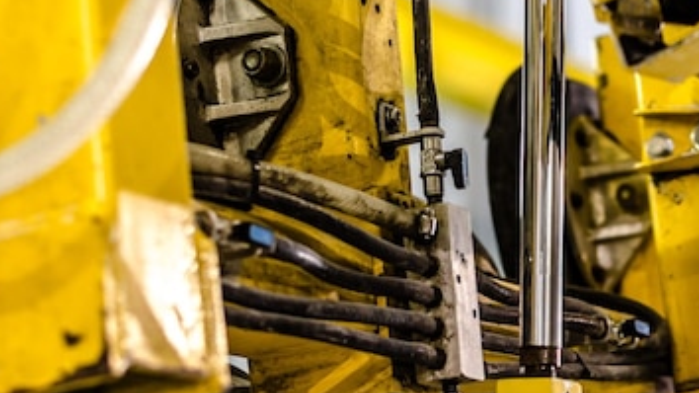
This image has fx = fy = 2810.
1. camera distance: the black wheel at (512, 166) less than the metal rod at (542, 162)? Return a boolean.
False
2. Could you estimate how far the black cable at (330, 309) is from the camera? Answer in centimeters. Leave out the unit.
208.9
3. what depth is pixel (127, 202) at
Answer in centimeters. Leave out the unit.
186.6
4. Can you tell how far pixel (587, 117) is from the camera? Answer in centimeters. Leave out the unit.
286.6
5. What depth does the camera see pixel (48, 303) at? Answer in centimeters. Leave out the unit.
185.3
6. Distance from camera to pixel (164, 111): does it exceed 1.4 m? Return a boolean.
True
